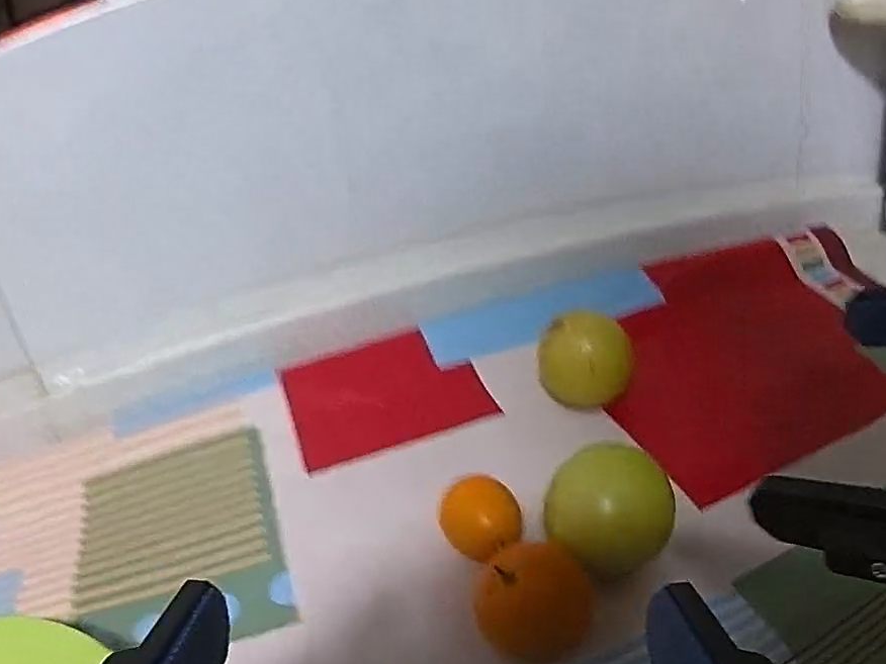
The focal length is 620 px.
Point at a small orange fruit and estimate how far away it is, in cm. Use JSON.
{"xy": [531, 600], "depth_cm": 19.0}
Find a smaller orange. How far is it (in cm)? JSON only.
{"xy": [480, 518], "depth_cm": 23.4}
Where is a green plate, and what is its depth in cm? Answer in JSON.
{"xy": [19, 660], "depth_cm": 20.2}
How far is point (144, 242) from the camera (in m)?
0.309
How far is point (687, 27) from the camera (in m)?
0.335
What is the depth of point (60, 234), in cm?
28.7
